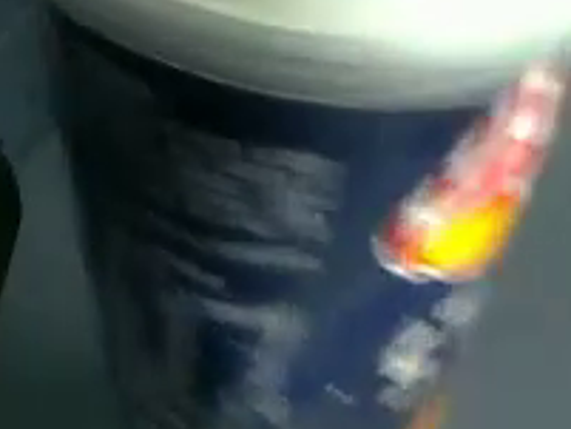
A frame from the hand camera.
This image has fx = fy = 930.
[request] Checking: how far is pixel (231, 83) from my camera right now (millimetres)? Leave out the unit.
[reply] 90
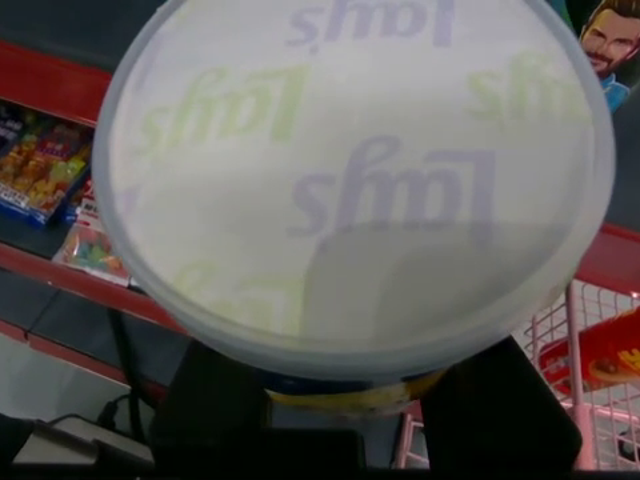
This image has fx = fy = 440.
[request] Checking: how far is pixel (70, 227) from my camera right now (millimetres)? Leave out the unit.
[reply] 684
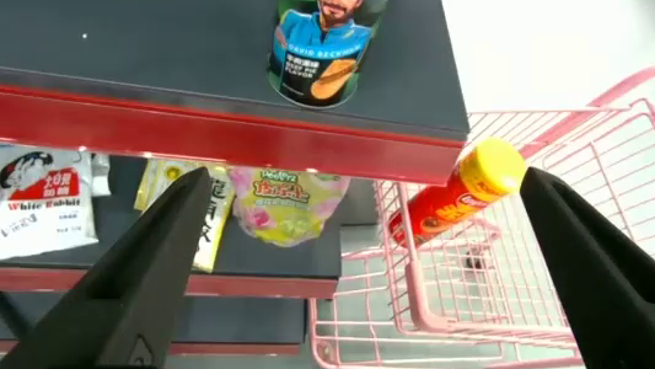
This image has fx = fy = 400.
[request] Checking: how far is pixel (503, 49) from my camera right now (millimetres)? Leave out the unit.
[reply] 2082
